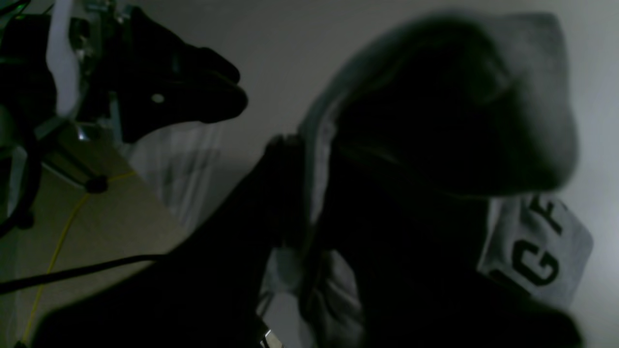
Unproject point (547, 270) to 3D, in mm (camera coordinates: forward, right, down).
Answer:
(195, 177, 71)

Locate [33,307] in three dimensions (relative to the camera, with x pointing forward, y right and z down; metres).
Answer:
(1.097, -1.170, 0.563)

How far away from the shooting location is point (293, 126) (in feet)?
0.896

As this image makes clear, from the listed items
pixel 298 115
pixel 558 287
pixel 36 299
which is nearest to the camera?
pixel 558 287

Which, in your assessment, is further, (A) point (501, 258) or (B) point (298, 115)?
(B) point (298, 115)

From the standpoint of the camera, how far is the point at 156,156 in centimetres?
30.2

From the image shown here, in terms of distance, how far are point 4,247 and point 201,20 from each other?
5.088 ft

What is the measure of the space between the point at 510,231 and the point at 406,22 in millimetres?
225

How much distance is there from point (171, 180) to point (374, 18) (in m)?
0.284

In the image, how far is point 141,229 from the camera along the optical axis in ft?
3.730

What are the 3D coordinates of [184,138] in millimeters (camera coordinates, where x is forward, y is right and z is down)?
(298, -141, -40)

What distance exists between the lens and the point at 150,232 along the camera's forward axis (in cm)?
113.0

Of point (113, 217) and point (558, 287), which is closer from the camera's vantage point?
point (558, 287)

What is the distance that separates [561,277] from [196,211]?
1.057 feet

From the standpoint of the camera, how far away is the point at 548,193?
21.1 cm

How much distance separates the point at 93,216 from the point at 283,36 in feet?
4.343

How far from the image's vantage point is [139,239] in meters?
1.132

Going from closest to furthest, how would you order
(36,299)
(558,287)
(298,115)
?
(558,287)
(298,115)
(36,299)

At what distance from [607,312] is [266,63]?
14.82 inches

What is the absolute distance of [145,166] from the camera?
0.997 ft

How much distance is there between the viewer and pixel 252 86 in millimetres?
290

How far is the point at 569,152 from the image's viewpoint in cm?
22.3

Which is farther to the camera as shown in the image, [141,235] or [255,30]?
[141,235]
